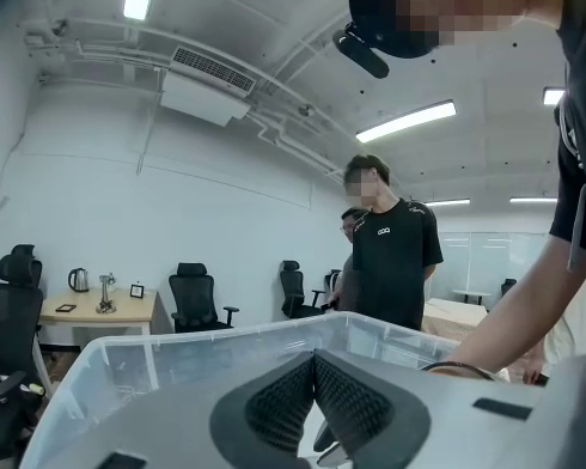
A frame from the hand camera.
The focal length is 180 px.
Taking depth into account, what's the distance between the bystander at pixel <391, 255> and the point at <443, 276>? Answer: The segment joining the bystander at pixel <391, 255> and the point at <443, 276> has a length of 487 cm.
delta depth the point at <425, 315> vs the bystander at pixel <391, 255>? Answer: The point at <425, 315> sits deeper in the scene than the bystander at pixel <391, 255>, by 67 cm.
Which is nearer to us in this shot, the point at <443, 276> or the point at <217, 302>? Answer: Comparing the point at <443, 276> and the point at <217, 302>, the smaller distance from the camera belongs to the point at <217, 302>.
